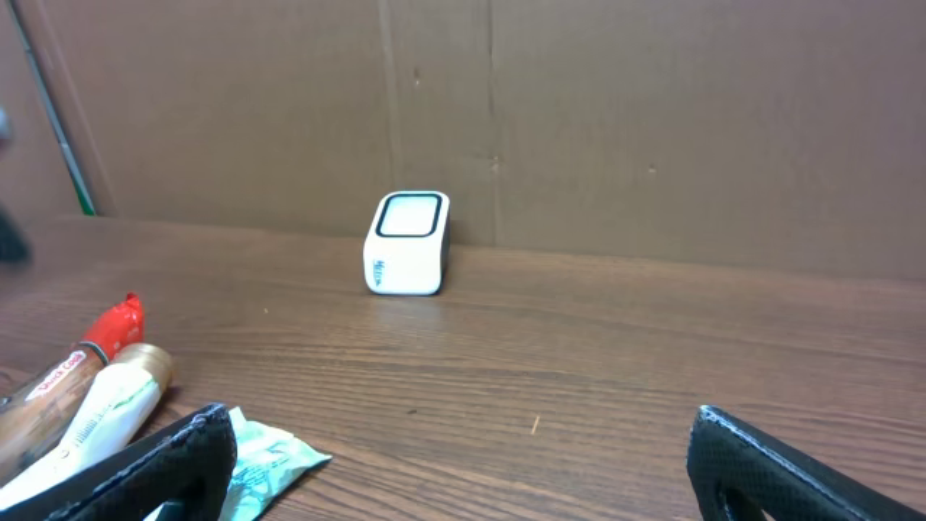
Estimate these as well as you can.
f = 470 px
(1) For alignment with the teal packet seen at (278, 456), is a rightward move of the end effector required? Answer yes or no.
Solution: no
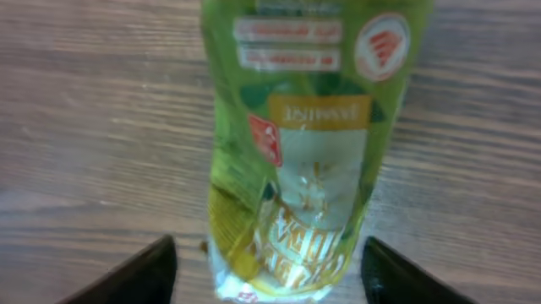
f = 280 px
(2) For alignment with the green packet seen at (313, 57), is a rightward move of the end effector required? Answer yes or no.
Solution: yes
